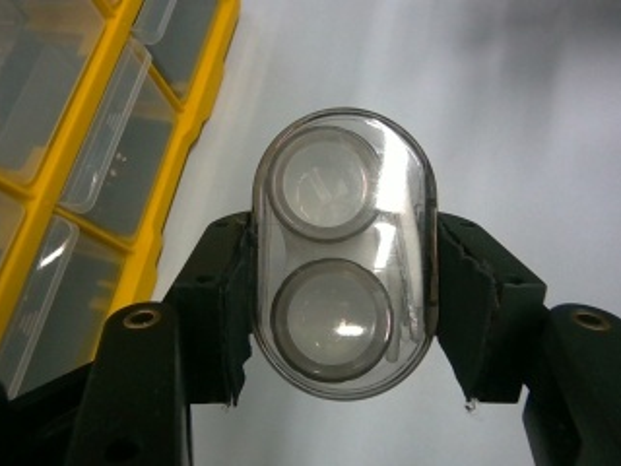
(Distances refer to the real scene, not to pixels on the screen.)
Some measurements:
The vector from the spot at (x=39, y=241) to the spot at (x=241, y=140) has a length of 0.179 meters.
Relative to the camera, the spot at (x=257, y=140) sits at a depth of 0.349 meters.
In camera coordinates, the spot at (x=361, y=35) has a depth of 0.370 meters.
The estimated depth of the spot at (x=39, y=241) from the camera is 0.217 meters.
